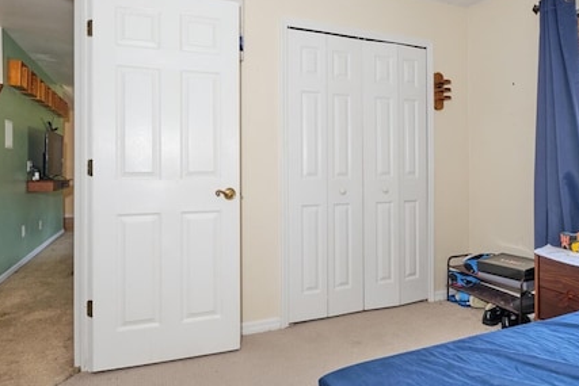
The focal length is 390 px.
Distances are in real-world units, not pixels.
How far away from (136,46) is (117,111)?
0.38 meters

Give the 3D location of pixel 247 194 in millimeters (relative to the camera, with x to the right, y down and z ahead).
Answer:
(-281, 0, 2713)

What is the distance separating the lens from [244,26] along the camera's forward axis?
2617 millimetres

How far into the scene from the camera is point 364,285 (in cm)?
304

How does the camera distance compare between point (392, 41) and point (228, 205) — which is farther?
point (392, 41)

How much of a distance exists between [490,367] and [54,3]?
3.87 metres

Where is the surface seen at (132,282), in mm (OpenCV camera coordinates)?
(-870, 491, 2283)

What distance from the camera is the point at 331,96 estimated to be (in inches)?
112

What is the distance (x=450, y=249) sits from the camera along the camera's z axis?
10.9 feet

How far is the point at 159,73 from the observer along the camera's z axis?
2.25 m

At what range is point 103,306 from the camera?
224 cm

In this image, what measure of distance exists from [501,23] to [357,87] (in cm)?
132

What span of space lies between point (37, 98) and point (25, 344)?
327 cm

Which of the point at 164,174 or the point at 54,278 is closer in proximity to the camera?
the point at 164,174

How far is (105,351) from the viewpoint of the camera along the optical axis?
225cm

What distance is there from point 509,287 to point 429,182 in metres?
1.01

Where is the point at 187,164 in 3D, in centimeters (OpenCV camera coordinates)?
(-59, -18, 234)

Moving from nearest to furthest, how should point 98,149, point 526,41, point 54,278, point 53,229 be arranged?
1. point 98,149
2. point 526,41
3. point 54,278
4. point 53,229

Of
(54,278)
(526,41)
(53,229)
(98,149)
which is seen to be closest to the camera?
(98,149)

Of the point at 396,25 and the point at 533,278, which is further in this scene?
the point at 396,25

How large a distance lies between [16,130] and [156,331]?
3.45 m

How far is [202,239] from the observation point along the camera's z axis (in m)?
2.39

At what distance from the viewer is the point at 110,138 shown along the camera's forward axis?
220 centimetres
